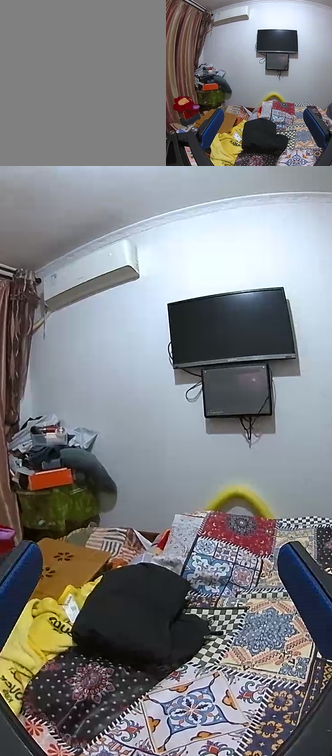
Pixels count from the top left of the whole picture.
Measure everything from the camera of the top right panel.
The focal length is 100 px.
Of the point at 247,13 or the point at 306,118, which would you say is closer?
the point at 306,118

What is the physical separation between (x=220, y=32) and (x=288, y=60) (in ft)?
5.12

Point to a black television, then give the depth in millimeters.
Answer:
(277, 40), 1467 millimeters

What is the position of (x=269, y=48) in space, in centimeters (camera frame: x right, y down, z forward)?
(34.8, -60.3, 152.4)

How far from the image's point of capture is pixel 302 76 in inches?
58.01

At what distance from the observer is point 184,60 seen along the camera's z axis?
4.627 ft

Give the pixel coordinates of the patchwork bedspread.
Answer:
(302, 137)

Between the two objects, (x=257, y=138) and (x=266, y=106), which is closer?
(x=257, y=138)

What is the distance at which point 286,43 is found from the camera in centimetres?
142.6

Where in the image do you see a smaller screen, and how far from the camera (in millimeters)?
(277, 61), 1518 millimeters

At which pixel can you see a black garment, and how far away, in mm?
(263, 135), 482 mm

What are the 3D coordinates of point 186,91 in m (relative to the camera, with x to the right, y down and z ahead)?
(-1.158, 0.149, 1.453)

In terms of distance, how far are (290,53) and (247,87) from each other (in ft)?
3.35

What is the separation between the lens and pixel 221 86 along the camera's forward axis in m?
1.73

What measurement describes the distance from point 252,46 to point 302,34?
965 millimetres

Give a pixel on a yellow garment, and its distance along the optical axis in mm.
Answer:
[223, 149], 422 mm

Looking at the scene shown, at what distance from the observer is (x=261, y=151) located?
406 mm

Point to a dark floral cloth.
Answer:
(254, 165)

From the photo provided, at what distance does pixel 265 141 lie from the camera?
42.9 centimetres

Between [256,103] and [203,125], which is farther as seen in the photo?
[256,103]

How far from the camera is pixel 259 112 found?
84.1 cm

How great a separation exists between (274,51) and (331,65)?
1153 millimetres

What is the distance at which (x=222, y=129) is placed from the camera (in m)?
0.71
